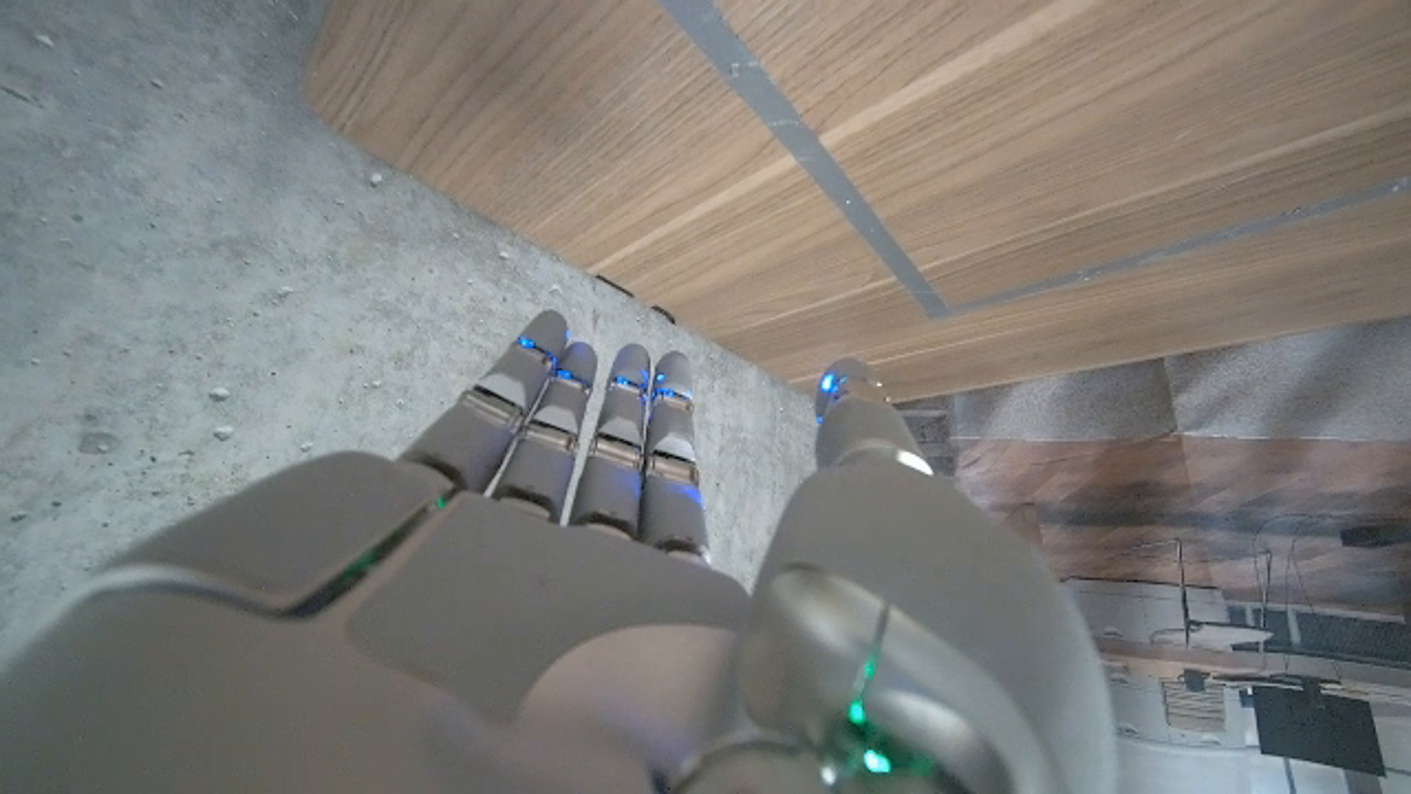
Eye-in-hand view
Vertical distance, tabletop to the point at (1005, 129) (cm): 0
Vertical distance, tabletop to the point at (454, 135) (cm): 0
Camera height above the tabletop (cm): 23
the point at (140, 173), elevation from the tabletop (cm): 7
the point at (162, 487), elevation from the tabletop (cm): 21
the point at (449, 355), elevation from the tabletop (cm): 11
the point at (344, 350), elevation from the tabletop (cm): 12
